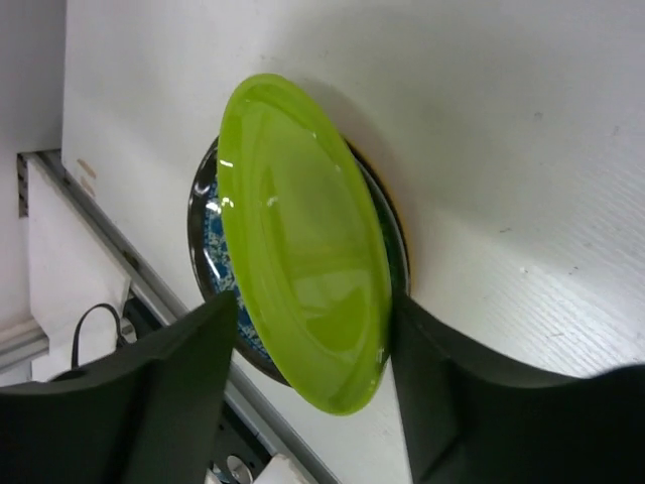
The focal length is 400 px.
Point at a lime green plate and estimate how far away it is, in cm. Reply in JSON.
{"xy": [300, 222], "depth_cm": 18.2}
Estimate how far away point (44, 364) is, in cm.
60.8
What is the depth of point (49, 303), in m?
0.513
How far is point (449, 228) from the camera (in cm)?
17.5
